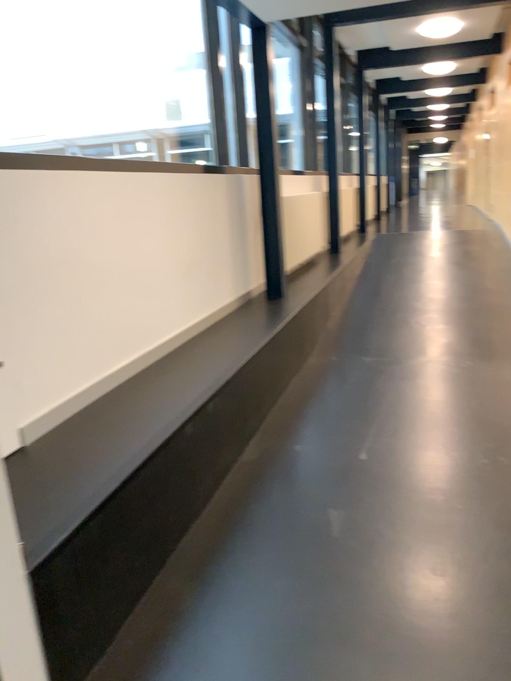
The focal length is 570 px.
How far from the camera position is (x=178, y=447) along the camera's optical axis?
7.97 feet

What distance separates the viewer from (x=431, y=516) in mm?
2402

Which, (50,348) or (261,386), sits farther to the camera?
(261,386)

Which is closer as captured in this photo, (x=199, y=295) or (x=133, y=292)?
(x=133, y=292)

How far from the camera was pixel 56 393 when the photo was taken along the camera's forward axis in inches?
97.4

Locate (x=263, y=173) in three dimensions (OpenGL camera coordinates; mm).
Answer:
(76, 1329, -4695)

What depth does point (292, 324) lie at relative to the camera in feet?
15.1

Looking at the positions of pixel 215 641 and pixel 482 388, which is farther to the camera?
pixel 482 388

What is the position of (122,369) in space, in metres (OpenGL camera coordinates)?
(-0.70, -0.19, -2.99)

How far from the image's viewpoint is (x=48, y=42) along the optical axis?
13.2 feet

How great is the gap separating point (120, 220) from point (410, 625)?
227 centimetres

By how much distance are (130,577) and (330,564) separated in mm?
739

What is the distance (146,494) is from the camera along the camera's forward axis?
2.15 meters

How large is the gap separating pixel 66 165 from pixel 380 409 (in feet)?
7.49

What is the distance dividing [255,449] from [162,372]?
0.68 m

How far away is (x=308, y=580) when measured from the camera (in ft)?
6.75

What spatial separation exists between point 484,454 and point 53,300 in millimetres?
2236

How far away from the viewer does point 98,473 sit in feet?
6.35

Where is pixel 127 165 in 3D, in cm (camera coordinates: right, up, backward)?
(-68, 90, -303)

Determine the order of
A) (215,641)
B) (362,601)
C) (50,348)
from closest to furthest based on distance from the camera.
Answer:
(215,641), (362,601), (50,348)

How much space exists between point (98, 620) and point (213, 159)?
11.6 feet

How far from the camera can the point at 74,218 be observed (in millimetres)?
2582

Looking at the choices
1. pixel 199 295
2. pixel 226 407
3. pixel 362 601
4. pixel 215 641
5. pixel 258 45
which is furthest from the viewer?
pixel 258 45
